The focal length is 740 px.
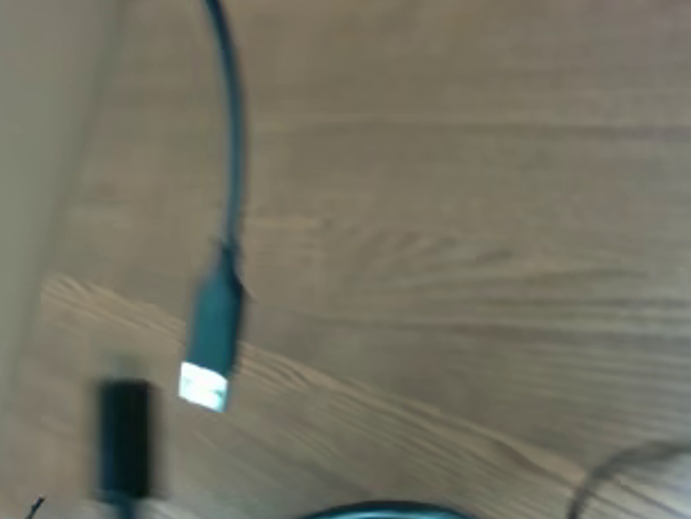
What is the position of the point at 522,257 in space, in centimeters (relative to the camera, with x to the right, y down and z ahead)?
(11.8, -0.1, 49.8)

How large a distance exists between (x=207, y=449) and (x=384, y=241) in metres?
0.252

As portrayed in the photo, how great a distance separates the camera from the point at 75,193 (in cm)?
94.5

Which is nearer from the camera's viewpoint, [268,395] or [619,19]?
[619,19]

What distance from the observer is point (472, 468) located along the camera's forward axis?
0.479 meters

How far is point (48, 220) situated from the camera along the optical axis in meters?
0.951

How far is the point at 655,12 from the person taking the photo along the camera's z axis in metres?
0.486

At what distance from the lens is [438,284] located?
537 millimetres

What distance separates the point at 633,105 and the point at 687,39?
4.9 centimetres

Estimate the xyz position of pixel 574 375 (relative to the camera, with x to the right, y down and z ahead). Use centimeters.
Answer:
(14.0, 7.2, 45.2)

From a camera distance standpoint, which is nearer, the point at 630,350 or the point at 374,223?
the point at 630,350

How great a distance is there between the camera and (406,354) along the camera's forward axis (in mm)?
538

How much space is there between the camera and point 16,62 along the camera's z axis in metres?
0.898

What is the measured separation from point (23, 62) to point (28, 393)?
0.408 metres

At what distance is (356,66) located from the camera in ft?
2.156

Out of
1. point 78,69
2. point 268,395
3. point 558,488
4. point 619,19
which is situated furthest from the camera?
point 78,69

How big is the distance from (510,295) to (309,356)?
18.3 cm

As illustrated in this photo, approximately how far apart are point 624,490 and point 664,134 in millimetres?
215

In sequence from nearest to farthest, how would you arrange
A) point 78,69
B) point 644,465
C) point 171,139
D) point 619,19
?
point 644,465 < point 619,19 < point 171,139 < point 78,69

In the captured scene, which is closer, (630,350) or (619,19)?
(630,350)

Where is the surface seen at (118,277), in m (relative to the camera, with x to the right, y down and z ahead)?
(-0.257, 0.021, 0.826)

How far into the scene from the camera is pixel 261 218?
2.253 ft

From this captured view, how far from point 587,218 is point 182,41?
1.874 ft
